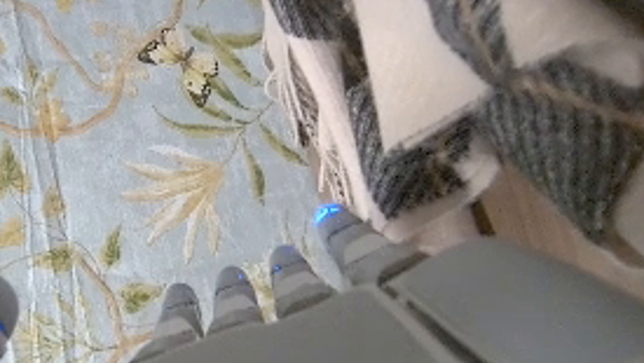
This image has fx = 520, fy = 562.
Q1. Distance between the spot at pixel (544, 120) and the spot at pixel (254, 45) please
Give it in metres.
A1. 0.414 m

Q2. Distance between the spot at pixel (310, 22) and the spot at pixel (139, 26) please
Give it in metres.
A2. 0.317 m

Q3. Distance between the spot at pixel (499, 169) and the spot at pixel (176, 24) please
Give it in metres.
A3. 0.388 m

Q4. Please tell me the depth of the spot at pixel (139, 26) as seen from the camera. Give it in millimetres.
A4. 508 mm

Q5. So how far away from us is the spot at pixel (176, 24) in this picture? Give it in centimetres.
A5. 51.8 cm

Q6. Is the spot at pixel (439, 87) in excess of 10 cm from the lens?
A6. yes

